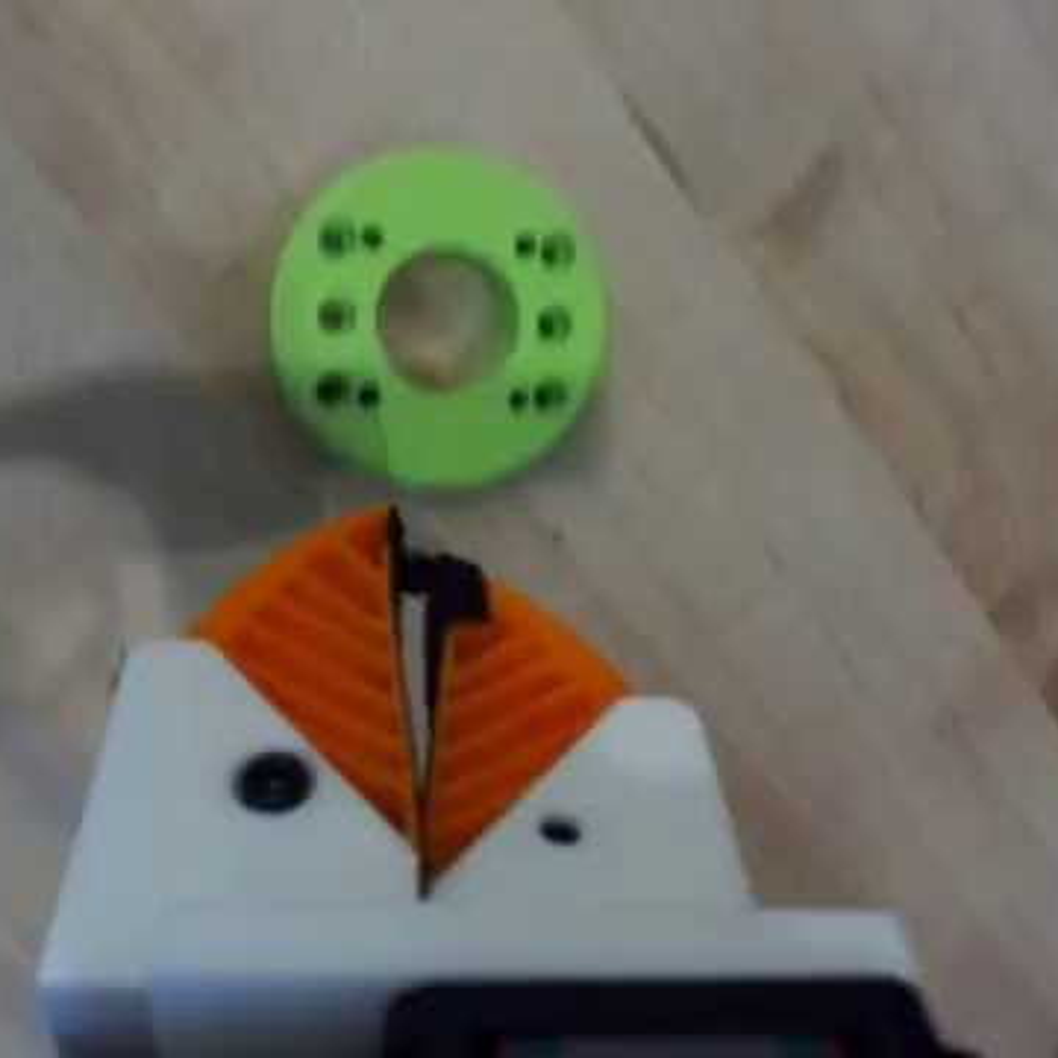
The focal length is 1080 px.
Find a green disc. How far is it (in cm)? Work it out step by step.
Position in the image: (430, 201)
Endpoints: (437, 148), (437, 486)
Size in the image = 486 - 148 = 338 px
True size: about 8.4 cm
Distance = focal length * true size / size in the image = 1080 * 8.4 / 338 = 26.8 cm
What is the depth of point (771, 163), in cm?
30.7
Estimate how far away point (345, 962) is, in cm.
10.8
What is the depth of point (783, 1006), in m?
0.10
